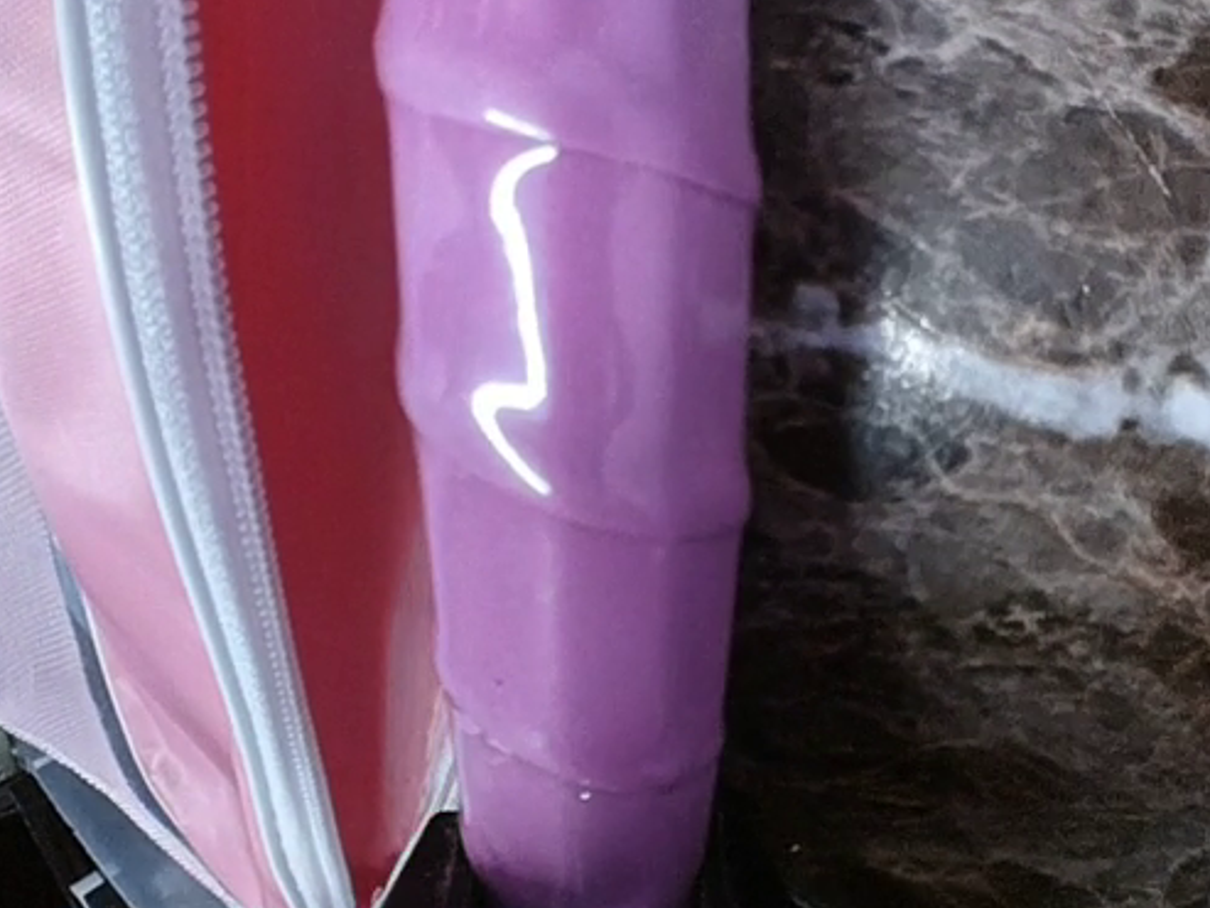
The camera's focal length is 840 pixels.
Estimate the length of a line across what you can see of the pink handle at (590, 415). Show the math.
Physical span ≈ 2.7 cm
Edges: (414, 425), (744, 407)
Span in the image = √((744 − 414)² + (425 − 407)²) = 330 px
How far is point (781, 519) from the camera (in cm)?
8.1
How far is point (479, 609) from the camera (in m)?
0.069
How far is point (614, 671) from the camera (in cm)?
6.7
